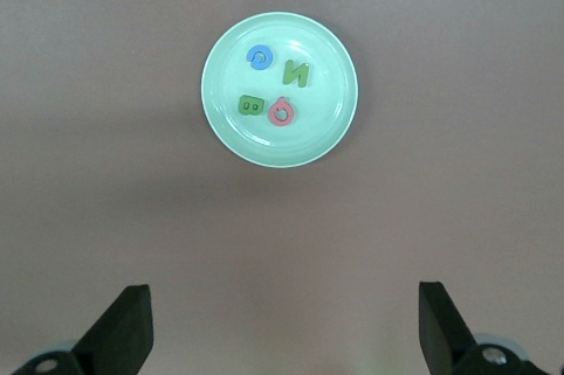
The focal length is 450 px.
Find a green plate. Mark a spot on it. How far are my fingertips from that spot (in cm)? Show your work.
Where the fingertips would meet: at (285, 291), depth ≈ 16.4 cm
Green plate: at (280, 90), depth ≈ 59.3 cm
Forward = object depth - fingertip depth = 59.3 - 16.4 = 42.9 cm
Right of the fingertips ≈ -3.5 cm
Down from the fingertips ≈ -10.7 cm
Total distance = sqrt(forward^2 + right^2 + down^2) = sqrt(42.9^2 + (-3.5)^2 + (-10.7)^2) = 44.4 cm
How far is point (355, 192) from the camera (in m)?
0.621
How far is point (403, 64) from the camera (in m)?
0.586
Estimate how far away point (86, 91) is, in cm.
60.3
